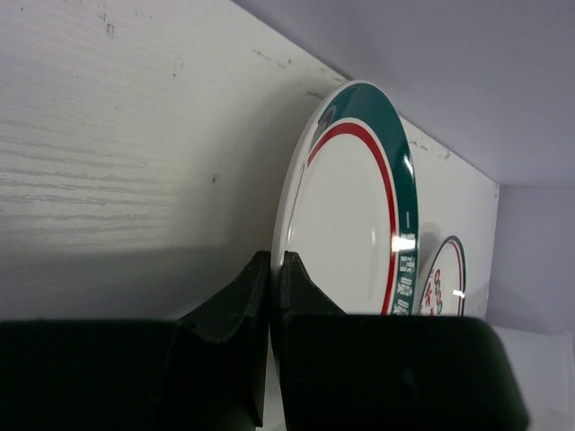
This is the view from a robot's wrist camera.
- Pick the nearer of the surface at (40, 203) and the surface at (446, 152). Tell me briefly.
- The surface at (40, 203), it seems.
- Pick the nearer of the surface at (267, 150) and the surface at (534, 380). Tell me briefly.
- The surface at (267, 150), it seems.
- Pick the nearer of the surface at (446, 284) and the surface at (124, 81). Tell me briefly.
- The surface at (124, 81), it seems.
- Calculate the distance from the surface at (446, 284) to the surface at (267, 150). Measure in cm. Roughly is fine. Tell me briefly.
- 35 cm
- Report the depth value at the surface at (4, 262). Measure in cm. Roughly is fine. Tell me briefly.
- That's 9 cm.
- what is distance between the surface at (4, 262) and the surface at (124, 81)
Measure in cm. Roughly is fine. Tell me briefly.
- roughly 6 cm
